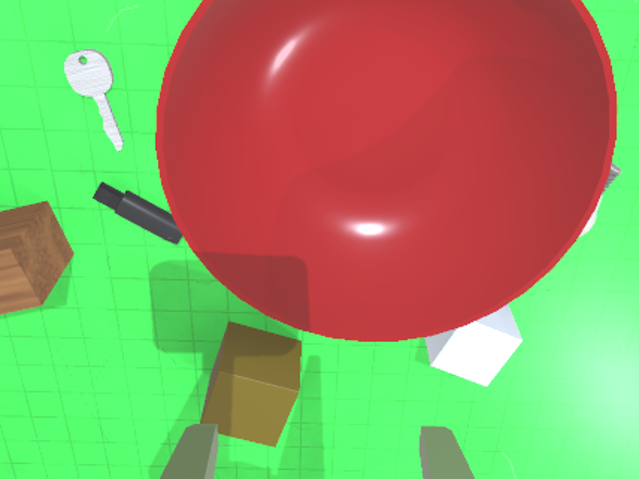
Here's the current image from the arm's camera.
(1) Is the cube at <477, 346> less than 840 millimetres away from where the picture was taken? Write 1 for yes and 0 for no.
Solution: 1
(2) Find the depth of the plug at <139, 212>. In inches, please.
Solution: 13.1 inches, roughly.
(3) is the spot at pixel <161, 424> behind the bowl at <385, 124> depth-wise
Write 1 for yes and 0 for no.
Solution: 1
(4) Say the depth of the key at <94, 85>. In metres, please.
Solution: Approximately 0.310 metres.
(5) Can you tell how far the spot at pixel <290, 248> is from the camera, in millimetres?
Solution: Its depth is about 327 millimetres.
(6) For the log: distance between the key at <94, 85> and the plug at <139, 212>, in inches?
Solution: Looks like 2.5 inches.
